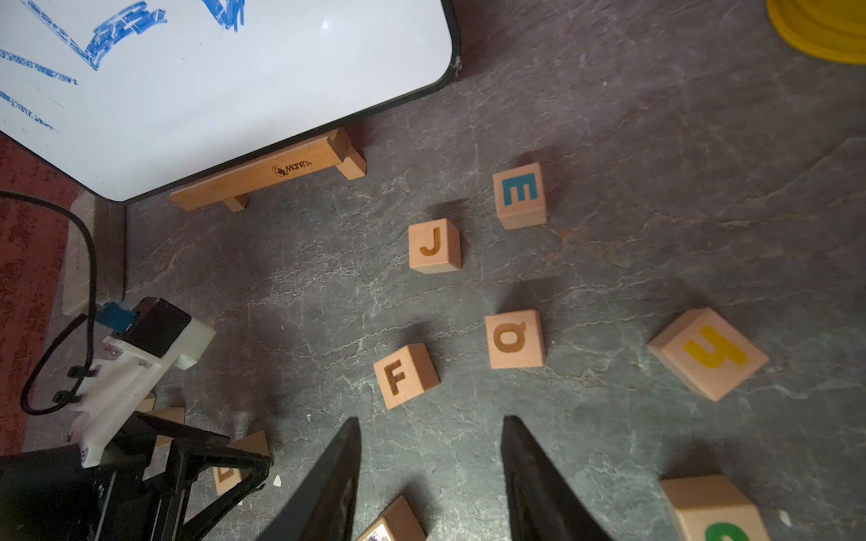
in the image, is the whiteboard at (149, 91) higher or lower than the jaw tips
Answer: higher
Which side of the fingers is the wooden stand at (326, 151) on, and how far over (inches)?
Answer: 3.0 in to the left
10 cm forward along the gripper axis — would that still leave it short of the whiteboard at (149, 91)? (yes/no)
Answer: yes
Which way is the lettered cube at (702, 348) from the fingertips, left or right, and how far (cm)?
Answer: 12.8 cm to the right
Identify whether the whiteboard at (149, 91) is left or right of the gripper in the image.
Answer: left
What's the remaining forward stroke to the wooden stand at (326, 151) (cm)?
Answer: approximately 17.1 cm
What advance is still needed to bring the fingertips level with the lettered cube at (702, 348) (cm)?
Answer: approximately 5.0 cm
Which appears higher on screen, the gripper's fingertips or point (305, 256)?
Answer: point (305, 256)
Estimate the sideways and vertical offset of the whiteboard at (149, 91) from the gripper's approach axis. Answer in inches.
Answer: 8.3 in to the left, 3.7 in up
